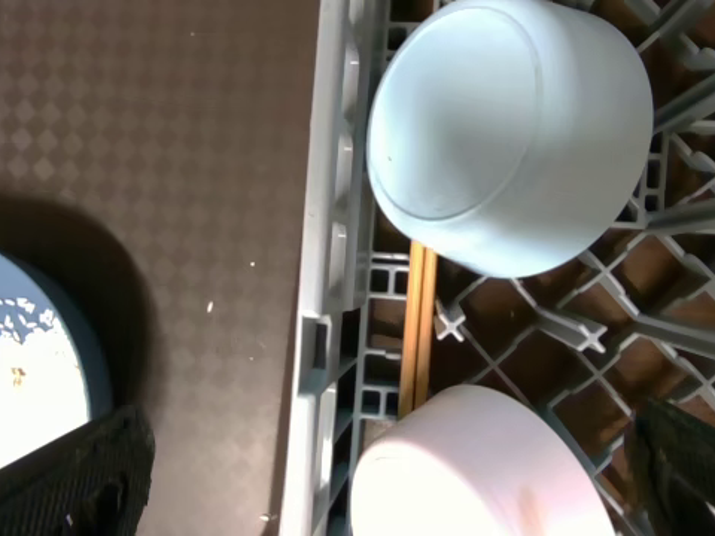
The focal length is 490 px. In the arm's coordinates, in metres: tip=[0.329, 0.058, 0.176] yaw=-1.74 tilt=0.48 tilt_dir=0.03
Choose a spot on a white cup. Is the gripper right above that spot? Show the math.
White cup: at (513, 118)
Spot straight below the gripper: (413, 343)
Offset right in the image ≈ 0.037 m
Offset up in the image ≈ 0.087 m
Image right, in the arm's axes = (cos(yaw), sin(yaw)) = (cos(-1.74), sin(-1.74)) = (-0.168, -0.986)
Image up, in the arm's axes = (-sin(yaw), cos(yaw)) = (0.986, -0.168)
Move = offset right · image right + offset up · image up = 0.037 · (-0.168, -0.986) + 0.087 · (0.986, -0.168) = (0.080, -0.051) m
Target = tip + move = (0.329, 0.058) + (0.080, -0.051) = (0.409, 0.007) m
Distance to move = √(0.080² + (-0.051)²) = 0.095 m
Lined up (within 0.02 m)? 0.095 ≥ 0.02, so no
